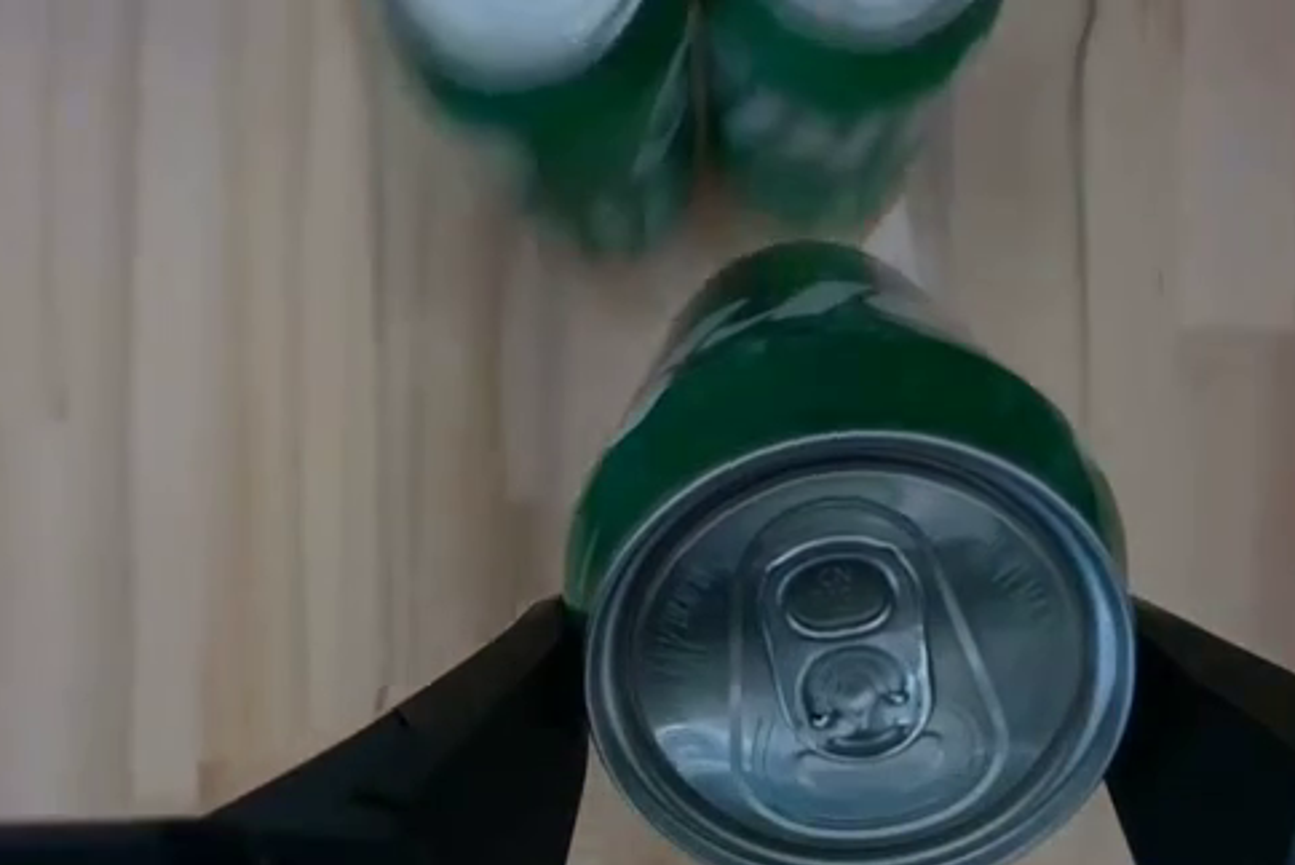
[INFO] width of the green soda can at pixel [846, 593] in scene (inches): 2.5
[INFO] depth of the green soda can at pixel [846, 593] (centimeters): 8.8
